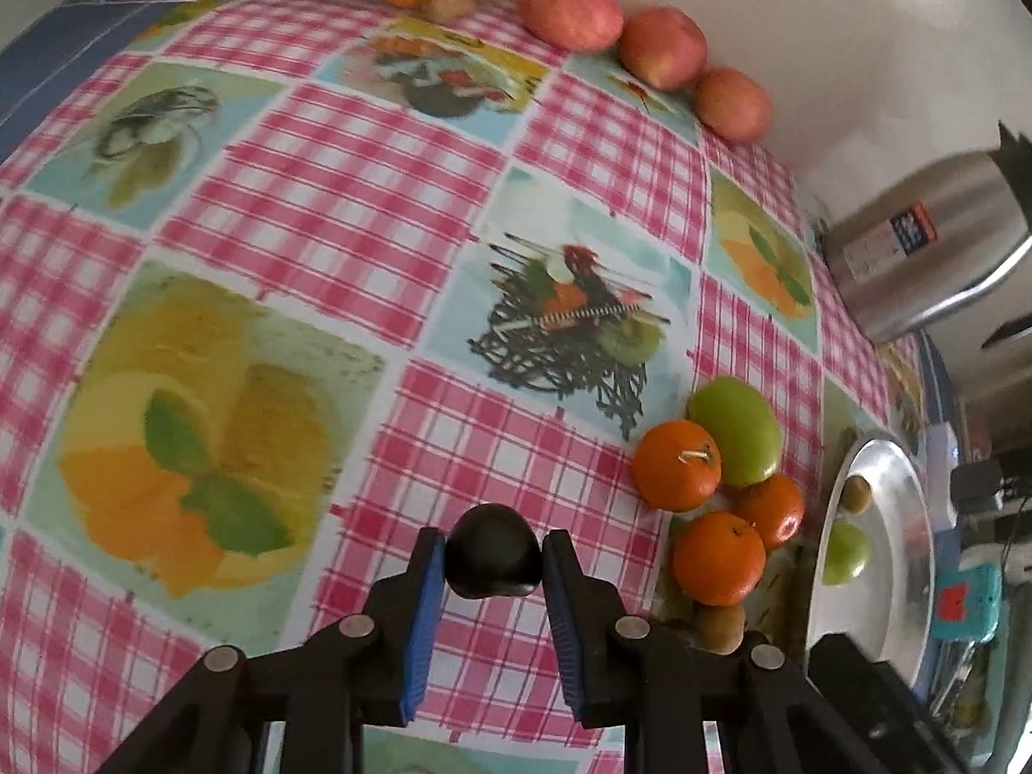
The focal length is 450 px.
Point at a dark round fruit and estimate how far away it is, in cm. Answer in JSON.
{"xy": [493, 560], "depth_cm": 11.2}
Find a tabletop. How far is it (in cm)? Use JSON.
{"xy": [333, 198], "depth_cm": 17.0}
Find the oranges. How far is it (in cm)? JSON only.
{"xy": [678, 465], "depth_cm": 15.7}
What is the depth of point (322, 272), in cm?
16.1
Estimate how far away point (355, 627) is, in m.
0.072
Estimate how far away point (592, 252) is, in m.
0.207
